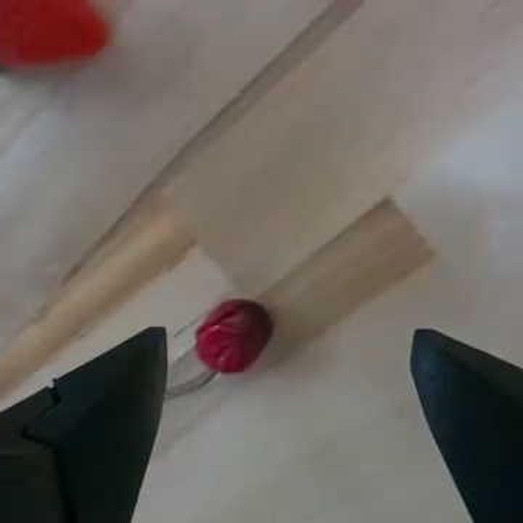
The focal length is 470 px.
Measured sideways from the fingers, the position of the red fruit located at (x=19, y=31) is 7.0 centimetres left.
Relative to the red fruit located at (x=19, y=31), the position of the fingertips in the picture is lower.
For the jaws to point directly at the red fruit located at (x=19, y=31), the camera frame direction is up.
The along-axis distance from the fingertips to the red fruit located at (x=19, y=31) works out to 3.8 centimetres.
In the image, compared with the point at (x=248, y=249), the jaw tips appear lower.
